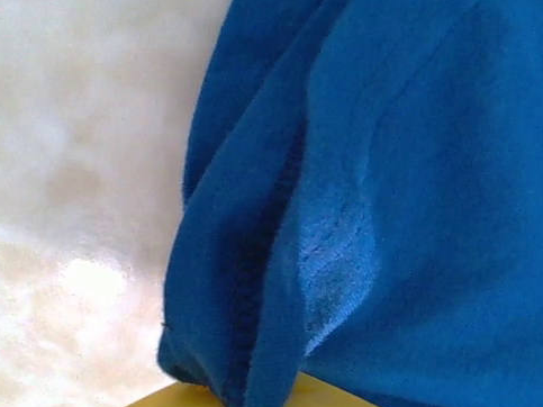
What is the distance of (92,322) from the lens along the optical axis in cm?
11.7

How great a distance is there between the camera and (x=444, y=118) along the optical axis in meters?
0.111

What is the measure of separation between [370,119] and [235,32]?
37mm

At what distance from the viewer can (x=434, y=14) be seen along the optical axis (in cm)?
10.4

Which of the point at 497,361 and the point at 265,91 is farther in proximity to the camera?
the point at 497,361

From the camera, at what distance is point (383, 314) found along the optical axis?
116 millimetres

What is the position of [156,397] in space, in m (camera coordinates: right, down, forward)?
(-0.020, 0.033, 0.073)

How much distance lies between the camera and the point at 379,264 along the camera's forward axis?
0.378 feet

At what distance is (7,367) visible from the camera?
0.388 feet

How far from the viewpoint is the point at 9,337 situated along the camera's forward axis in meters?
0.116

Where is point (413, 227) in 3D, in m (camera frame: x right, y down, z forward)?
(0.037, 0.006, 0.116)

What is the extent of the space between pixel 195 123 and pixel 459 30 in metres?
0.065

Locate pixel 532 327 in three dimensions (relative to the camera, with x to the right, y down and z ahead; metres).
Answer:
(0.072, 0.034, 0.123)

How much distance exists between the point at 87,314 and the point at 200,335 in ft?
0.163

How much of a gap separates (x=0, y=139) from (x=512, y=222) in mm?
129

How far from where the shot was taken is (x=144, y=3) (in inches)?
3.94

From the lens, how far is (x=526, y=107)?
0.363 ft

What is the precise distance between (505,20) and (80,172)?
0.107 metres

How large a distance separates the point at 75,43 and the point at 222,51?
0.110 ft
